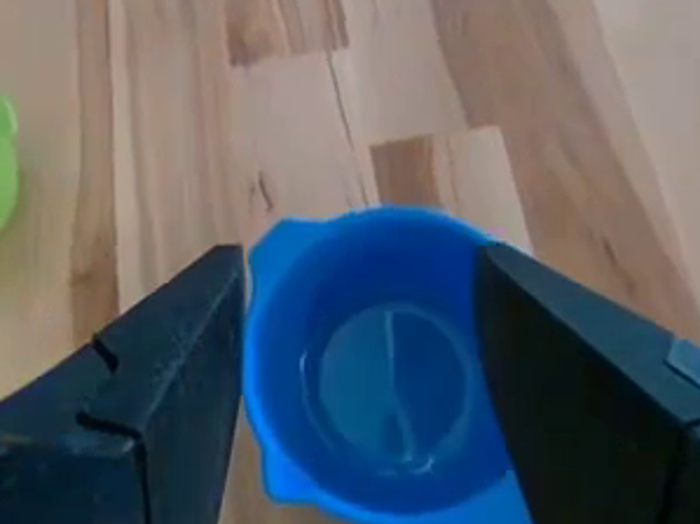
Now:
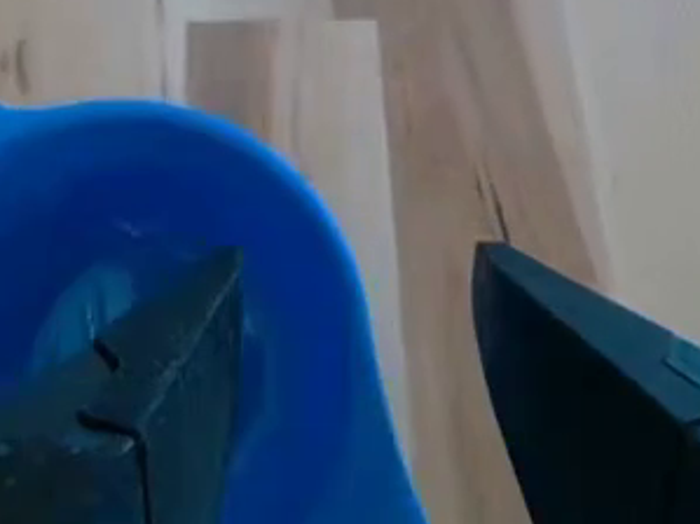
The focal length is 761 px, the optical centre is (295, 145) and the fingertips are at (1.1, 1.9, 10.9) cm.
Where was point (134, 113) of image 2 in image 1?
[380, 215]
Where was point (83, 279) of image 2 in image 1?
[333, 342]
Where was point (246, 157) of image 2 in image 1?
[460, 237]
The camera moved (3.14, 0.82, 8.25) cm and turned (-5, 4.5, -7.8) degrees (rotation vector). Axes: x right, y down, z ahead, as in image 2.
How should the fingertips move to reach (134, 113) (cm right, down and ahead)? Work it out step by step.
Same point in image 1: (380, 215)
Lens distortion: small
With the camera's turn undone = (380, 215) rotated by (5, -4.5, 7.8) degrees = (314, 155)
Disparity in x = 314 − 134 = 180 px
Pixels from centre = 314 − 295 = 19 px
Depth = (focal length × move right − pixels from centre × move ahead) / disparity = (761 × 3.14 − 19 × 8.25) / 180 = (2389.54 − 156.75) / 180 = 2232.79 / 180 = 12.4 cm
Right of the camera = (x − centre x) × depth / focal length = (134 − 295) × 12.4 / 761 = -2.6 cm
Down from the camera = (y − centre y) × depth / focal length = (113 − 145) × 12.4 / 761 = -0.5 cm
Offset = (right, down, depth) − fingertips = (-2.6, -0.5, 12.4) − (1.1, 1.9, 10.9) = (-3.7, -2.4, 1.5) cm
Would closing now pinch that exact spot? no
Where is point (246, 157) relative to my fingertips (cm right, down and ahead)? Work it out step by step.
Same point in image 1: (460, 237)
Lens distortion: small
With the camera's turn undone = (460, 237) rotated by (5, -4.5, 7.8) degrees = (388, 187)
Disparity in x = 388 − 246 = 142 px
Pixels from centre = 388 − 295 = 93 px
Depth = (focal length × move right − pixels from centre × move ahead) / disparity = (761 × 3.14 − 93 × 8.25) / 142 = (2389.54 − 767.25) / 142 = 1622.29 / 142 = 11.4 cm
Right of the camera = (x − centre x) × depth / focal length = (246 − 295) × 11.4 / 761 = -0.7 cm
Down from the camera = (y − centre y) × depth / focal length = (157 − 145) × 11.4 / 761 = 0.2 cm
Offset = (right, down, depth) − fingertips = (-0.7, 0.2, 11.4) − (1.1, 1.9, 10.9) = (-1.8, -1.7, 0.5) cm
Would closing now pinch that exact spot? maybe
